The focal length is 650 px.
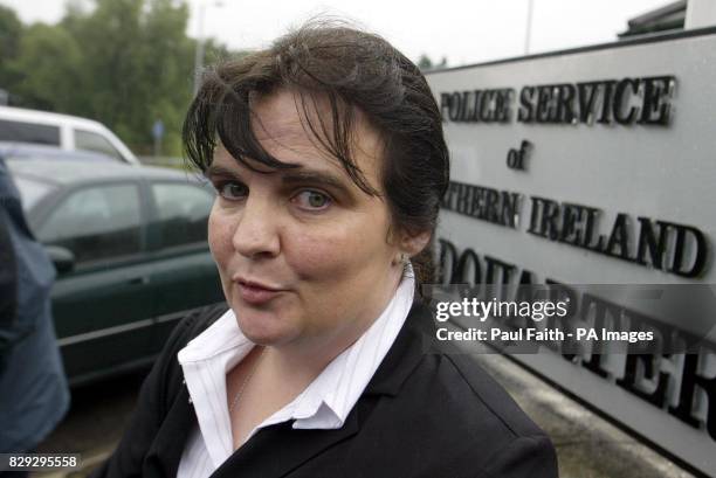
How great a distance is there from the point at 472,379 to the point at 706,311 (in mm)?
920

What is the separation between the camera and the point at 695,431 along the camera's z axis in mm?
1898

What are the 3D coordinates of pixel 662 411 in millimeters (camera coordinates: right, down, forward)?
(952, 541, 2018)

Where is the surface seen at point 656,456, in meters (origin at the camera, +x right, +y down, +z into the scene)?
(1.12, 0.81, 2.41)

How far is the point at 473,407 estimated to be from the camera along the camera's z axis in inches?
47.9

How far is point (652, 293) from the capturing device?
6.77ft

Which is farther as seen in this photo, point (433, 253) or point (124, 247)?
point (124, 247)

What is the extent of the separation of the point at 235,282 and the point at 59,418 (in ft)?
4.38

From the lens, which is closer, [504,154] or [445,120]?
[504,154]

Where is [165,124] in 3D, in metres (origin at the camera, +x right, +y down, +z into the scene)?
(-9.29, -5.54, 31.19)

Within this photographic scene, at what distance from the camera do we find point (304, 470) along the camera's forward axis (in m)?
1.15

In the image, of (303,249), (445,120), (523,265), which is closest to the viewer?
(303,249)

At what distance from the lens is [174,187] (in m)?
4.50

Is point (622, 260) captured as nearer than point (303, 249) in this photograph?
No

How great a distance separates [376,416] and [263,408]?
0.32 m

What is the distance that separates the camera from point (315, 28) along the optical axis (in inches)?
53.4

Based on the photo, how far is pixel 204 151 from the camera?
1432 mm

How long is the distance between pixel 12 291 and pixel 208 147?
948 millimetres

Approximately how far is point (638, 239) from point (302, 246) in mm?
1428

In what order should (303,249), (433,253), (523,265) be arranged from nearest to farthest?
(303,249)
(433,253)
(523,265)

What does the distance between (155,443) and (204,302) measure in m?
3.01

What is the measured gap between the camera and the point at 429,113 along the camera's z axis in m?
1.34

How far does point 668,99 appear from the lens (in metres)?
2.07
